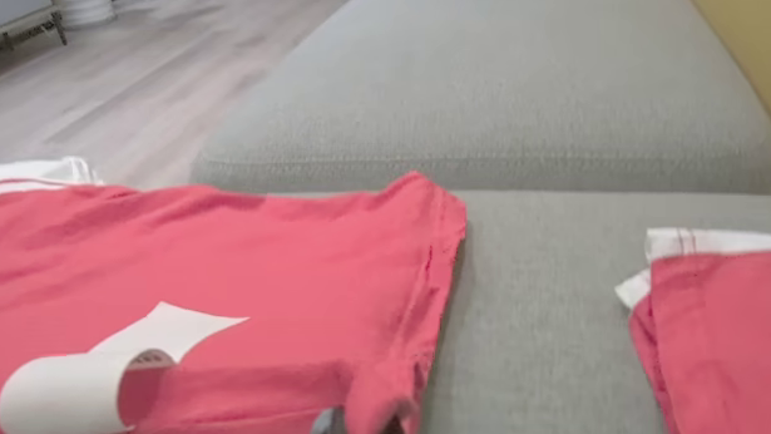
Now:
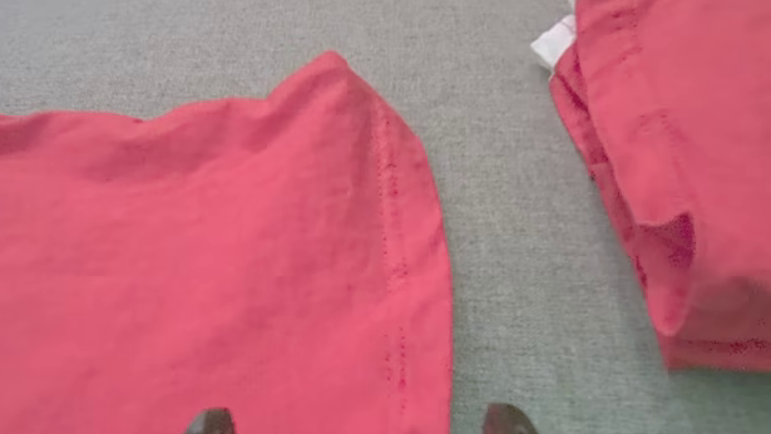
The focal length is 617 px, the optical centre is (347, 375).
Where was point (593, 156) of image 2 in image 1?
[659, 385]
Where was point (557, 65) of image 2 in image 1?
[635, 308]
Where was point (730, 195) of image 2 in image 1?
out of view
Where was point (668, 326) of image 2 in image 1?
out of view
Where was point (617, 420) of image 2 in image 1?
out of view
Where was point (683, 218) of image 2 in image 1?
out of view
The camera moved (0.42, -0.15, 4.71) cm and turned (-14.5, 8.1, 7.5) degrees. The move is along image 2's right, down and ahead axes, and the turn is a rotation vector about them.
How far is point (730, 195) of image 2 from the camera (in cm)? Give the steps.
Same point in image 1: out of view, so can't triangulate
Depth by eye ≈ 13.6 cm
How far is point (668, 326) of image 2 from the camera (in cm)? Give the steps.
Same point in image 1: out of view, so can't triangulate
Depth by eye ≈ 14.0 cm
